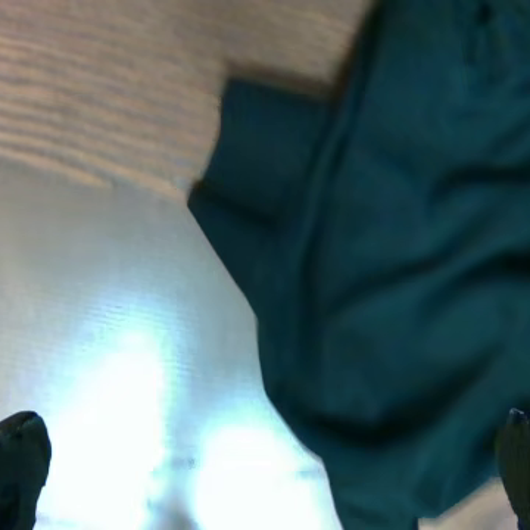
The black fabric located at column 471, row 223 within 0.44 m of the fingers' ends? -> yes
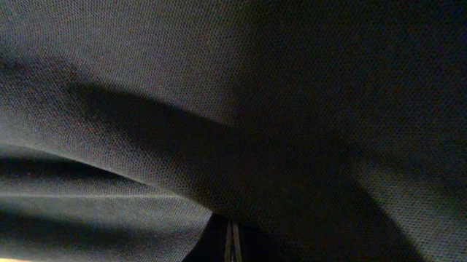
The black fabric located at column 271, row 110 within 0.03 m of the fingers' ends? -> no
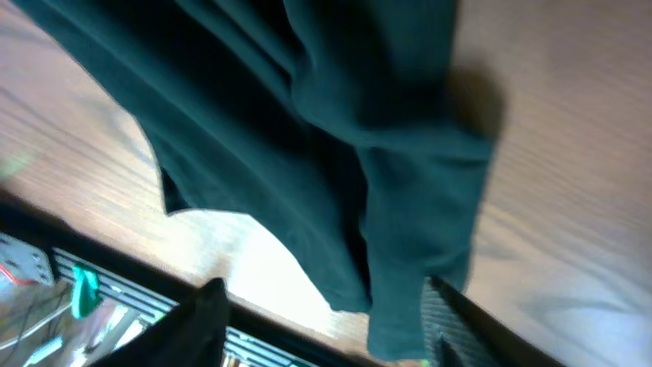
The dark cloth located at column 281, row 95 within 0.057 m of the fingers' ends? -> no
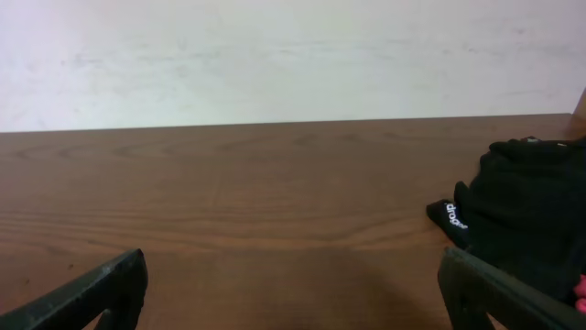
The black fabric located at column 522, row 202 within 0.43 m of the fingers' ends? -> yes
